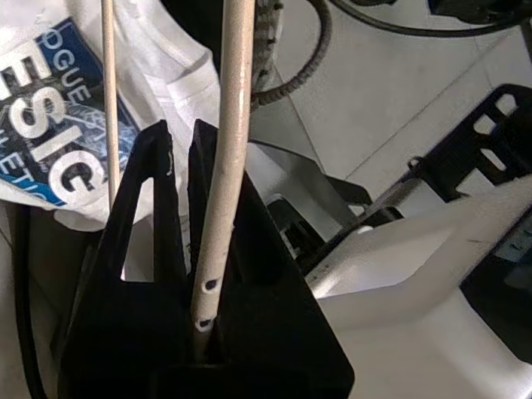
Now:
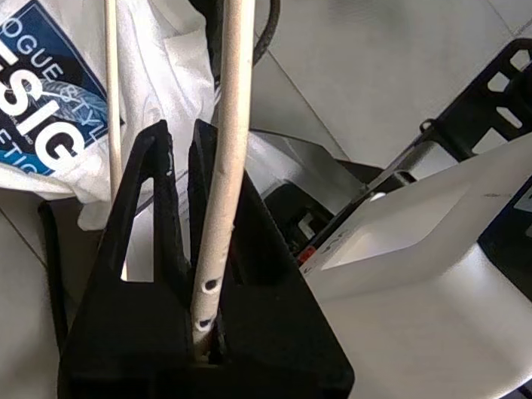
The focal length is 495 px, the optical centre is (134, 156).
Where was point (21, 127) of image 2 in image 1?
[36, 152]
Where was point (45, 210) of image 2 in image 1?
hidden
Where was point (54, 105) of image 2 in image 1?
[76, 131]
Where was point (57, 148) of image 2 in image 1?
[73, 180]
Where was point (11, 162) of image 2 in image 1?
[19, 186]
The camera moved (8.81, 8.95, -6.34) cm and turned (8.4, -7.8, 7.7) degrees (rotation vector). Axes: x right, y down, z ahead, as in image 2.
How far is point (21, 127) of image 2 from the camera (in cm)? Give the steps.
Same point in image 1: (36, 152)
Lens distortion: small
Without the rotation = (36, 152) rotated by (-8.4, 7.8, -7.7) degrees = (109, 233)
Shift in y = 233 - 127 = 106 px
Pixels from centre = 233 - 156 = 77 px
Depth = (focal length * move down - pixels from centre * move ahead) / shift = (495 * 8.95 - 77 * (-6.34)) / 106 = (4430.25 - (-488.18)) / 106 = 4918.43 / 106 = 46.4 cm
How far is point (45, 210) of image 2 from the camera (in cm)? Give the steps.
Same point in image 1: hidden, so can't triangulate
Estimated depth ≈ 83.1 cm
